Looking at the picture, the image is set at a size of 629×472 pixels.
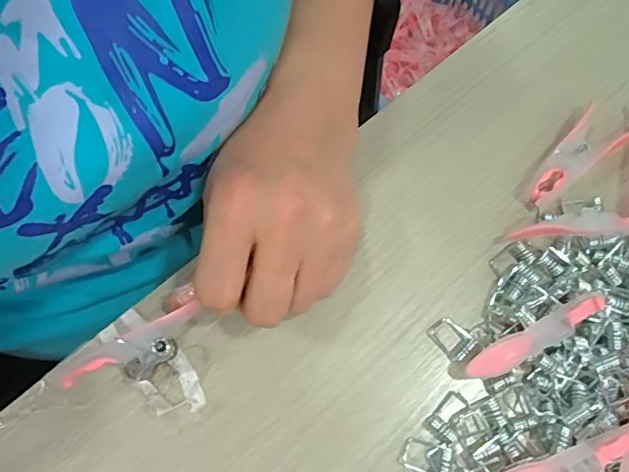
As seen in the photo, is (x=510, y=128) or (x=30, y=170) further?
(x=510, y=128)

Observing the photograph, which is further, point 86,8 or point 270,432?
point 270,432

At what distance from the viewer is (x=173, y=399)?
0.243m

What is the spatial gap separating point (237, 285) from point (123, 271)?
0.145 m

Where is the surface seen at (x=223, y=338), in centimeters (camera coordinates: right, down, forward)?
(-4.5, 5.1, 25.3)

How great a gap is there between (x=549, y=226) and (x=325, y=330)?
5.20 inches

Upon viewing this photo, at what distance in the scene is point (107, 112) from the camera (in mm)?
196

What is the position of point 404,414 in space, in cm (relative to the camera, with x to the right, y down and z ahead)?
(4.4, 8.7, 24.2)

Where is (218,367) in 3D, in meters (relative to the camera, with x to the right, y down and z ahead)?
(-0.046, 0.064, 0.248)

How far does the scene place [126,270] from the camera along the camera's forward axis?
32.4 centimetres

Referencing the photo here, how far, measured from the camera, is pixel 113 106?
195 mm

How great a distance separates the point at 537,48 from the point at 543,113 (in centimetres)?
5.0

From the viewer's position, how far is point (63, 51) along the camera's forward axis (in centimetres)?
18.7

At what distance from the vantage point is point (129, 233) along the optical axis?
0.266 m

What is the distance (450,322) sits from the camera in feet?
0.833

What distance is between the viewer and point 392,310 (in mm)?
258

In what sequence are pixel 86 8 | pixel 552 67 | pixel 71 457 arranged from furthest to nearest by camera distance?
pixel 552 67
pixel 71 457
pixel 86 8

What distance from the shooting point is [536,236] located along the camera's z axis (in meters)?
0.267

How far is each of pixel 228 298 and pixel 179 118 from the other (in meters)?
0.075

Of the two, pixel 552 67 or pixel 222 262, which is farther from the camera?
pixel 552 67

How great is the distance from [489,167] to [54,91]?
21.8 cm

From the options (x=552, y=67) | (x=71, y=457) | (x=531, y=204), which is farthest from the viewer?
(x=552, y=67)
